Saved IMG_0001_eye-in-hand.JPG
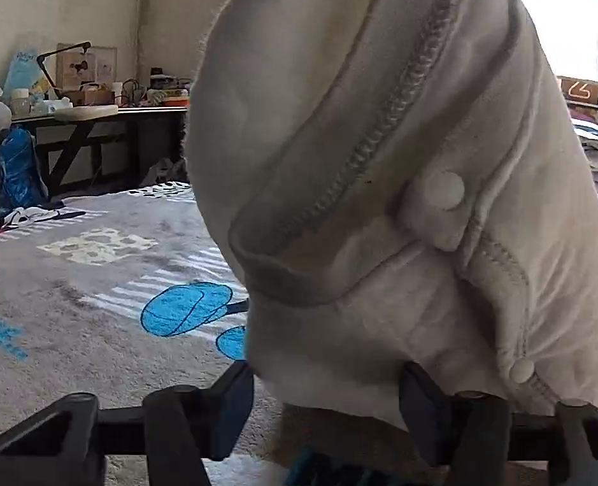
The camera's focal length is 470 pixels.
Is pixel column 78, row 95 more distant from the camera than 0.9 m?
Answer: Yep.
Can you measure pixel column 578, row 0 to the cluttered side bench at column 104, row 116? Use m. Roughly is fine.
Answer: 1.84
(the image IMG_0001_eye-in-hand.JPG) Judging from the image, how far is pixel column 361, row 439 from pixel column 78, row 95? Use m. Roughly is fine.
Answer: 1.99
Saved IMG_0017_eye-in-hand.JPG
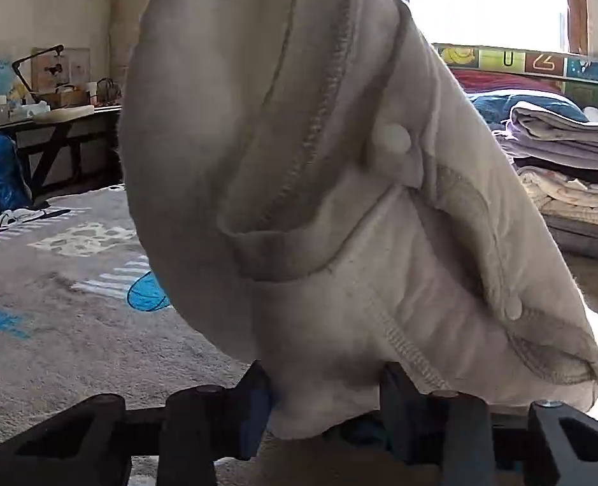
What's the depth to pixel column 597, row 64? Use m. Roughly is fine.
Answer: 1.47
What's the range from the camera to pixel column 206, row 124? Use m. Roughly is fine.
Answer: 0.12
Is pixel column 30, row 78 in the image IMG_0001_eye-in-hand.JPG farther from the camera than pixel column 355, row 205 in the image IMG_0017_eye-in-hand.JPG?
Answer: Yep.
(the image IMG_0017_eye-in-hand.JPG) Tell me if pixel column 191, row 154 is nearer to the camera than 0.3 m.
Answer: Yep.
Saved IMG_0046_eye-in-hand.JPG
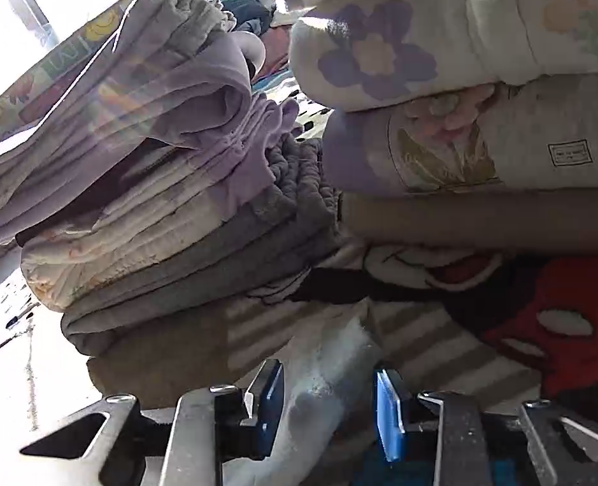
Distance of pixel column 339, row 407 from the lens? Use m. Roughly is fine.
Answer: 0.18
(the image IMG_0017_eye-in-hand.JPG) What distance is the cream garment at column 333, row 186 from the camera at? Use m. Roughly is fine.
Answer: 0.12
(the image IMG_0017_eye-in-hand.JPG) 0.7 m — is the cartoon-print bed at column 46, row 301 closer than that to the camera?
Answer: Yep.
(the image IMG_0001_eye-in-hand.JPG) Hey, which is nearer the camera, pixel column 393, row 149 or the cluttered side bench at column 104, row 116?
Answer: pixel column 393, row 149
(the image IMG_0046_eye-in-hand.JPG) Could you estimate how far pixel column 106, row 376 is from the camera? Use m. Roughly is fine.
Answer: 0.33
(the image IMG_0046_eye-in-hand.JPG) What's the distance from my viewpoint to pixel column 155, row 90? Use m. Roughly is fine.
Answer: 0.27
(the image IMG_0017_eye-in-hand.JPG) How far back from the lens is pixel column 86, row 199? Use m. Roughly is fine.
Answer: 0.98
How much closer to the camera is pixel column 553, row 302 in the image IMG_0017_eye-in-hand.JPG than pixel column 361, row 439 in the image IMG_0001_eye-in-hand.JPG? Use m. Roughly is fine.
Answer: 0.13
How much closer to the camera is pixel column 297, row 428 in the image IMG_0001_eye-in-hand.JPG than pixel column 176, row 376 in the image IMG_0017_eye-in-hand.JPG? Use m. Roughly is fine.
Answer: 0.06
